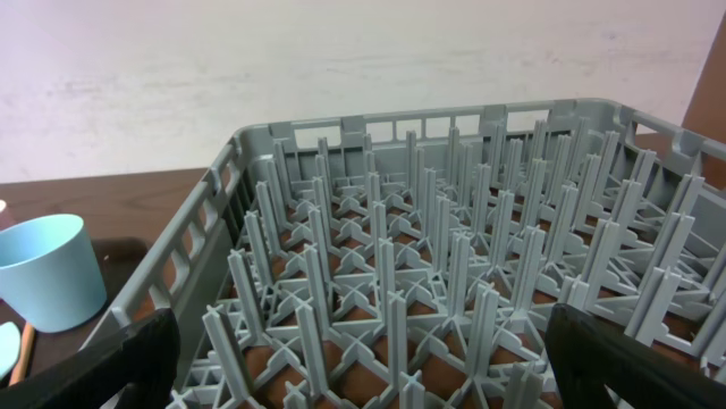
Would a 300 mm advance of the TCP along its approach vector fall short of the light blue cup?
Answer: No.
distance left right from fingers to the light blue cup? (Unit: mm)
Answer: Left: 251 mm.
